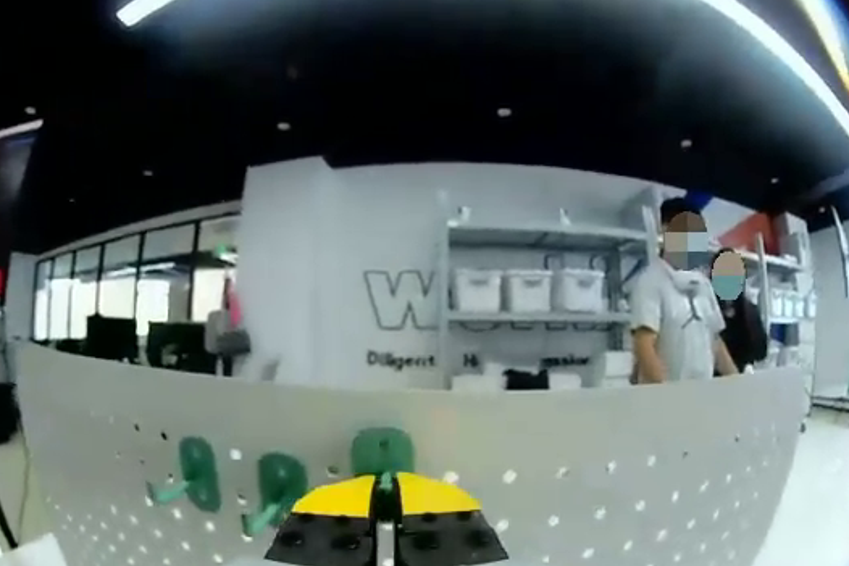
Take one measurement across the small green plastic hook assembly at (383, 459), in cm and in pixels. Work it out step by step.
Physical span ~ 2.5 cm
Opposite edges: (352, 459), (414, 459)
Span in pixels = 414 - 352 = 62 px
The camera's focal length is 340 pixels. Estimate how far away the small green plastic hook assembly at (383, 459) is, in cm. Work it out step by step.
Depth = focal length * physical span / span in pixels = 340 * 2.5 / 62 = 13.7 cm
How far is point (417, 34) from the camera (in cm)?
153.1
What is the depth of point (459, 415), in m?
0.136
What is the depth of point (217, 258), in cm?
343.9
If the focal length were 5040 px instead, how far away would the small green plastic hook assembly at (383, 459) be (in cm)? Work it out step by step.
Depth = focal length * physical span / span in pixels = 5040 * 2.5 / 62 = 203.2 cm
